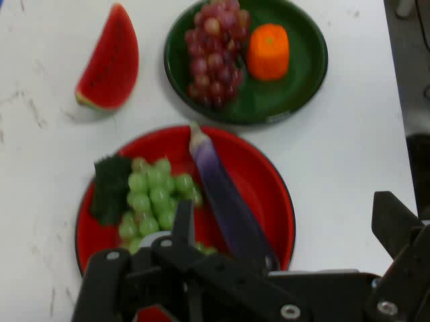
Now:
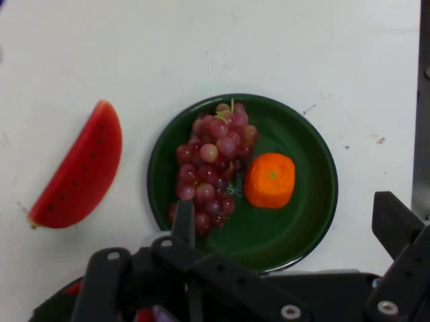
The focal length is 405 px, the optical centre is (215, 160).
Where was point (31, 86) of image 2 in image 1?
[52, 22]
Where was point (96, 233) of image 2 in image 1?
[130, 120]
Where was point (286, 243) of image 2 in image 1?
[292, 99]
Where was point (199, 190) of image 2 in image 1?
[210, 61]
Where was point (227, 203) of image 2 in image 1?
[236, 74]
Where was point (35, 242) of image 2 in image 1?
[80, 134]
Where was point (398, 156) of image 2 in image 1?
[373, 23]
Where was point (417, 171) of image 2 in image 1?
[406, 97]
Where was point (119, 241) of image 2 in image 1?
[150, 123]
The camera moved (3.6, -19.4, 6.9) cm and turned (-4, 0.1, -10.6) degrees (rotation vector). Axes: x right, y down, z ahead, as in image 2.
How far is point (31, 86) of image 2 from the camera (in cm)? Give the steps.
Same point in image 1: (52, 22)
Lens distortion: small
Corrected for the turn = (52, 22) rotated by (4, -0.1, 10.6) degrees = (78, -39)
Parallax in y = -39 − 86 = -125 px
Pixels from centre = -39 − 160 = -199 px
Depth = (focal length × move down − pixels from centre × move ahead) ÷ parallax = (405 × (-19.4) − (-199) × 6.9) ÷ (-125) = (-7857 − (-1373.1)) ÷ (-125) = -6483.9 ÷ (-125) = 51.9 cm
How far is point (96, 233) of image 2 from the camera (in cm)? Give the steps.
Same point in image 1: (130, 120)
Lens distortion: small
Corrected for the turn = (130, 120) rotated by (4, -0.1, 10.6) degrees = (140, 76)
Parallax in y = 76 − 233 = -157 px
Pixels from centre = 76 − 160 = -84 px
Depth = (focal length × move down − pixels from centre × move ahead) ÷ parallax = (405 × (-19.4) − (-84) × 6.9) ÷ (-157) = (-7857 − (-579.6)) ÷ (-157) = -7277.4 ÷ (-157) = 46.4 cm
